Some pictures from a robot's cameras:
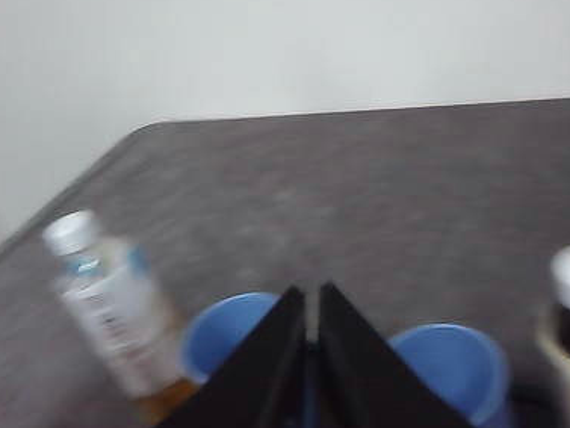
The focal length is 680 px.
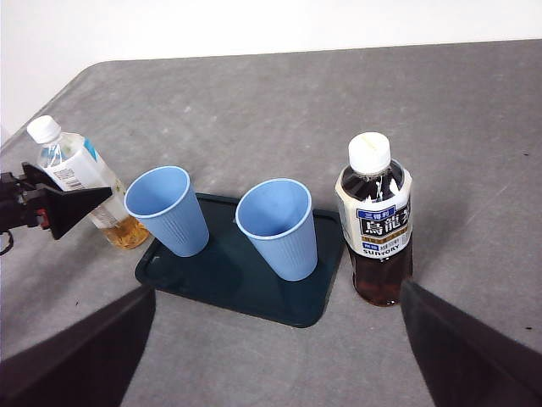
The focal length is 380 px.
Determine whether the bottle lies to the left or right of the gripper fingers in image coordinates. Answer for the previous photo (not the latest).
left
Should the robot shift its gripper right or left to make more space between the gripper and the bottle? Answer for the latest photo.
left
